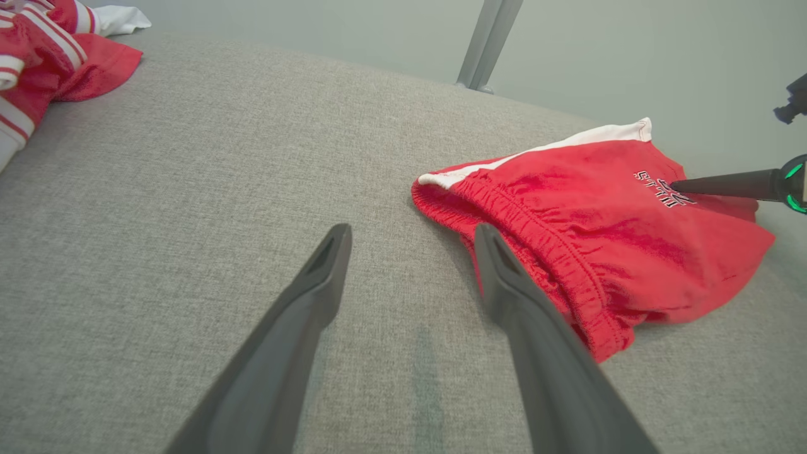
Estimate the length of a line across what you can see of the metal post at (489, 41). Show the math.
Actual span ≈ 6.8 cm
Edge pixels: (471, 36), (503, 46)
Span in pixels = √((503 − 471)² + (46 − 36)²) = 34 px
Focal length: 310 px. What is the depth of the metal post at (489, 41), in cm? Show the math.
Depth = focal length × actual span / span in pixels = 310 × 6.8 / 34 = 62.0 cm
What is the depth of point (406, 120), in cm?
26.3
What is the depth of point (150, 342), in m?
0.124
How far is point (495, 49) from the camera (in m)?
0.618
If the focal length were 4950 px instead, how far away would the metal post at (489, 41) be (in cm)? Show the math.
Depth = focal length × actual span / span in pixels = 4950 × 6.8 / 34 = 990.0 cm
